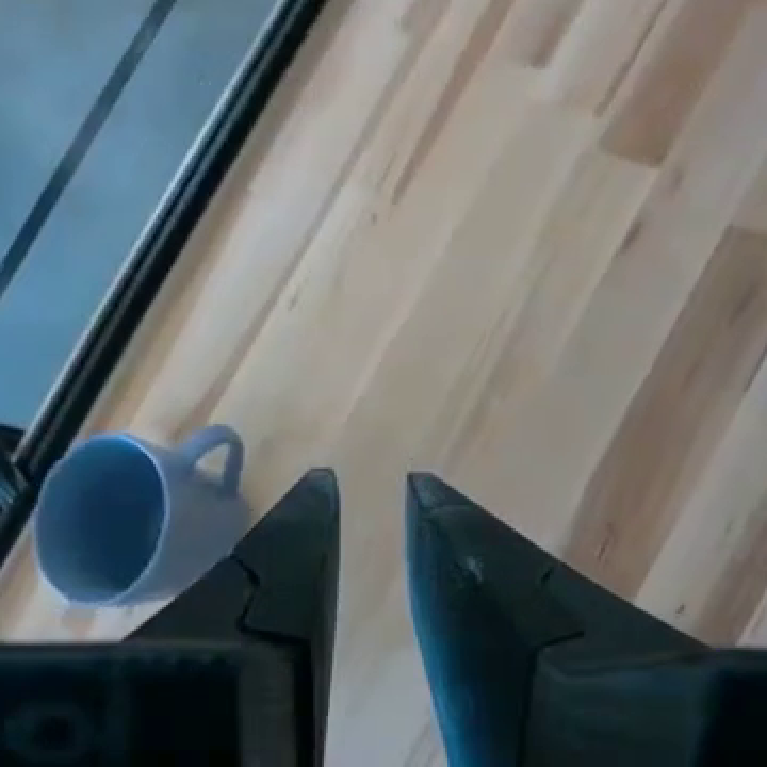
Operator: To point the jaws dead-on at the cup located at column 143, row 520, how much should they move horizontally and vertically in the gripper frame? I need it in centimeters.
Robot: You'd move 11.9 cm left and 16.9 cm down.
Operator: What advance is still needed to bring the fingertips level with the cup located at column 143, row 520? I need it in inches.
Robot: The cup located at column 143, row 520 is 11.1 in ahead.
